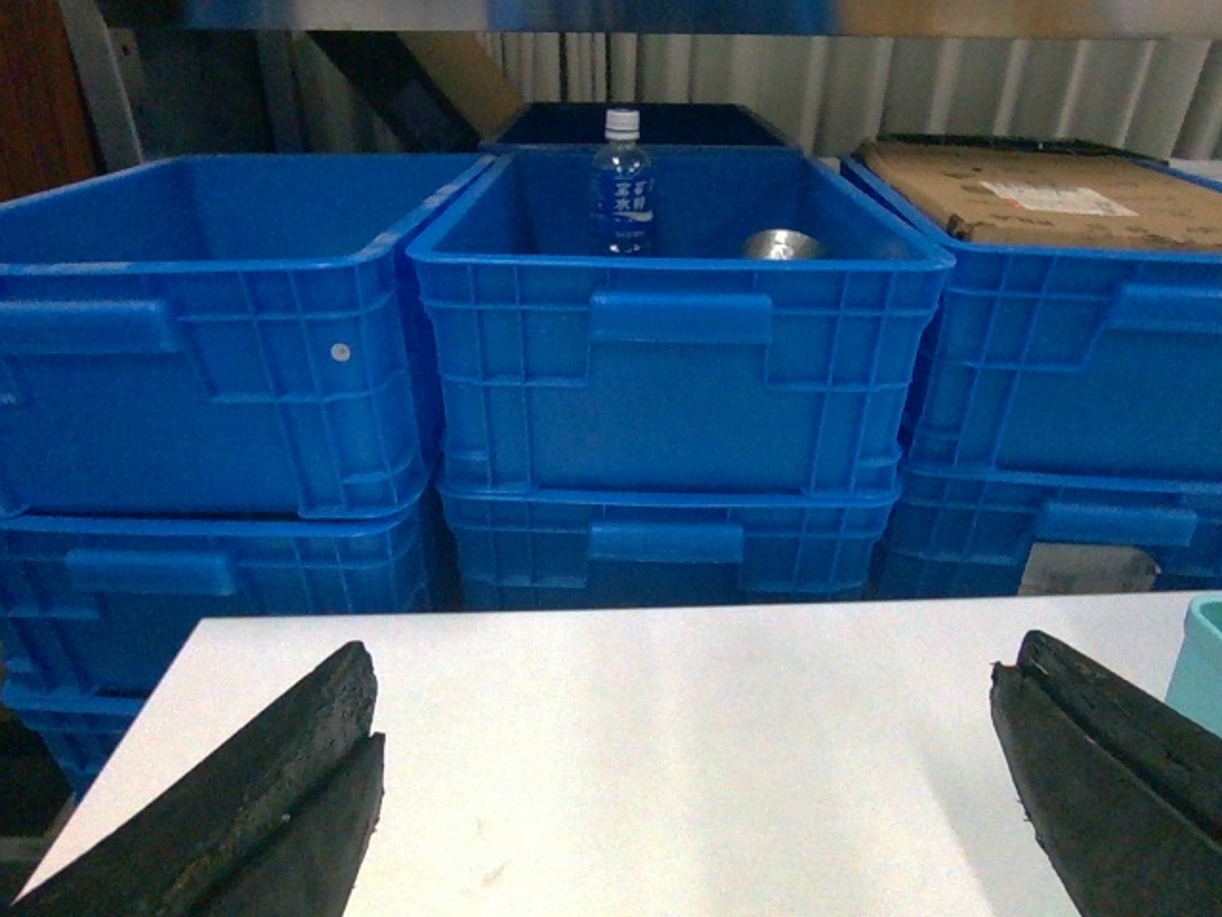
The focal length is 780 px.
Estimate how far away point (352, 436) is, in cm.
44.9
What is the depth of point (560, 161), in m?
0.768
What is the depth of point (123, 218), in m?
0.630
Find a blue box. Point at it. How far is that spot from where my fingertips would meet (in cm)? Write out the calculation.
Where the fingertips would meet: pixel (695, 653), depth ≈ 10.0 cm
Blue box: pixel (697, 367), depth ≈ 46.2 cm
Ahead = object depth - fingertip depth = 46.2 - 10.0 = 36.2 cm
Right of the fingertips ≈ 3.3 cm
Down from the fingertips ≈ -8.9 cm
Distance = √(ahead² + right² + down²) = √(36.2² + 3.3² + (-8.9)²) = 37.4 cm
